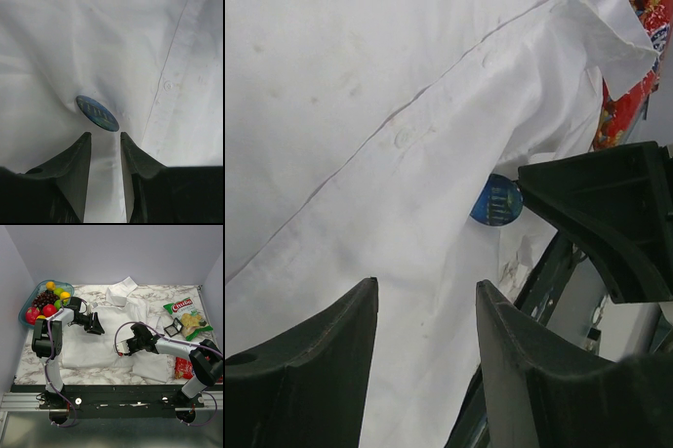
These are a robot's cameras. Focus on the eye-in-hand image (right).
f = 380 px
With respect to the fingers, the brooch at pixel 495,200 is located on the right.
Only counting the approach direction, the brooch at pixel 495,200 is forward of the fingertip plane by 4.5 inches.
